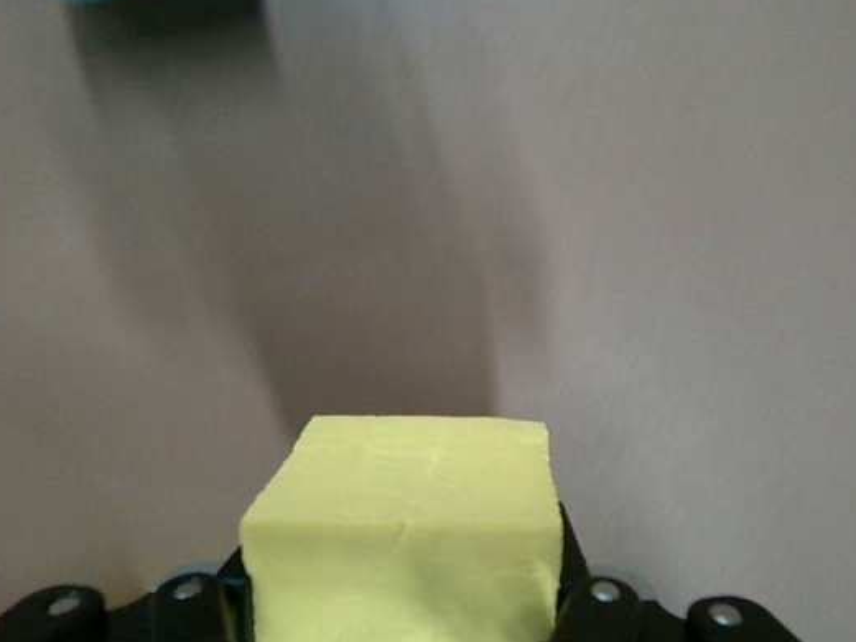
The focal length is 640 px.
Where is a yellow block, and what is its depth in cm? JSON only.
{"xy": [400, 540], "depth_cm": 11.9}
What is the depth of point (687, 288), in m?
0.21
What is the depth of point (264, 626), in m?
0.12
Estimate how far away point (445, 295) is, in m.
0.21
